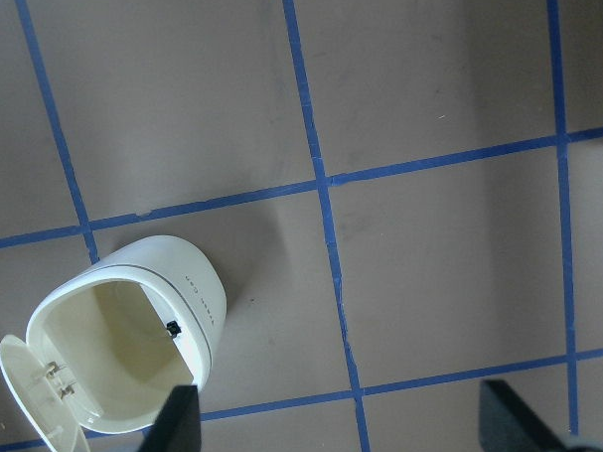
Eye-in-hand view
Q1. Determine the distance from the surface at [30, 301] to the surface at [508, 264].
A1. 501 millimeters

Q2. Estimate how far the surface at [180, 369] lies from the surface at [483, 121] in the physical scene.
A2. 373 millimeters

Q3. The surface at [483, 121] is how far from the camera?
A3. 435 millimeters

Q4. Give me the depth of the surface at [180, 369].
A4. 440 millimeters

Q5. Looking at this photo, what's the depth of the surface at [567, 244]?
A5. 464 millimeters

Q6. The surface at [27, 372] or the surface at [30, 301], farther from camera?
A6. the surface at [30, 301]

